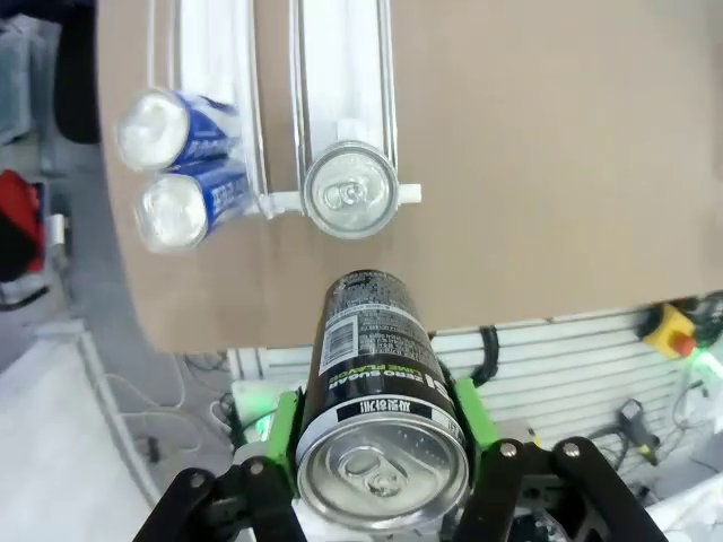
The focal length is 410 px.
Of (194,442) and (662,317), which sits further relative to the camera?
(194,442)

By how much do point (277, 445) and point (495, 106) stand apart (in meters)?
0.355

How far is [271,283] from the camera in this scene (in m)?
0.398

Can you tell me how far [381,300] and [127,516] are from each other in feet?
6.615

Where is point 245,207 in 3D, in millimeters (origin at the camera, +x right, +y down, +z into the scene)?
(-112, -77, 351)

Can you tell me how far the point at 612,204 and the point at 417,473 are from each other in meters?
0.404

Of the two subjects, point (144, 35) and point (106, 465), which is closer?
point (144, 35)

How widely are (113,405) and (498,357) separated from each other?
1.622 m

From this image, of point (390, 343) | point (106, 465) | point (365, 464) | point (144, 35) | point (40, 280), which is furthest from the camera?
point (106, 465)

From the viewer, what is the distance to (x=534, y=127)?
0.356 metres

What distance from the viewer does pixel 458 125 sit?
0.353 meters

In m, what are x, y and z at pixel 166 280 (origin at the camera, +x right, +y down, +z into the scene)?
(-0.212, -0.012, 0.390)

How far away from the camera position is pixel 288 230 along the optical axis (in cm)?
38.0

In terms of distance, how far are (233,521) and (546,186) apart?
395mm

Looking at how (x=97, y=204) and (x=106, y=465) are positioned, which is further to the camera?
(x=106, y=465)

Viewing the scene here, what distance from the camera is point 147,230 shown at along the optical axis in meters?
0.233

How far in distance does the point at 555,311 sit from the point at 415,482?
37.5cm

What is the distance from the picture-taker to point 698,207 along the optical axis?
1.293 ft

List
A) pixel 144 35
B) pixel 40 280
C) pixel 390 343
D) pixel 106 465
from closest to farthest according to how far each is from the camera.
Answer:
pixel 390 343 < pixel 144 35 < pixel 40 280 < pixel 106 465

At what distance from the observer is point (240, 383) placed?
59.2 cm

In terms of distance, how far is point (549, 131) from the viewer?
0.358 meters

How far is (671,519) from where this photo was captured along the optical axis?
0.685 meters

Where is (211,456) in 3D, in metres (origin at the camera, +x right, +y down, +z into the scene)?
(-0.693, 0.721, 1.603)
